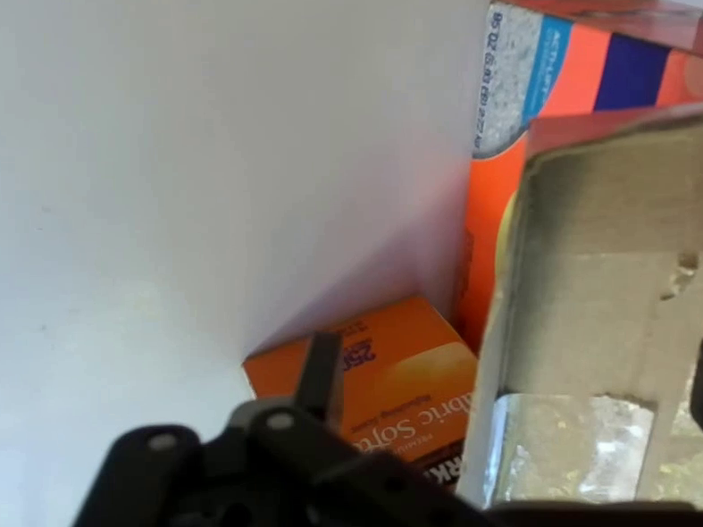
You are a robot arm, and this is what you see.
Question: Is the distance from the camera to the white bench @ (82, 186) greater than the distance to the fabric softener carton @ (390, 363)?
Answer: no

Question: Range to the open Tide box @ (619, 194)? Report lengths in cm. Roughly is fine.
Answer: 16

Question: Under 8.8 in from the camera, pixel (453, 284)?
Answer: no

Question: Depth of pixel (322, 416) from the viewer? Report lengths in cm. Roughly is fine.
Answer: 12

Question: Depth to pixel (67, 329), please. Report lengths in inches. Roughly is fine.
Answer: 12

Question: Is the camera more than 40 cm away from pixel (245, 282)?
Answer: no

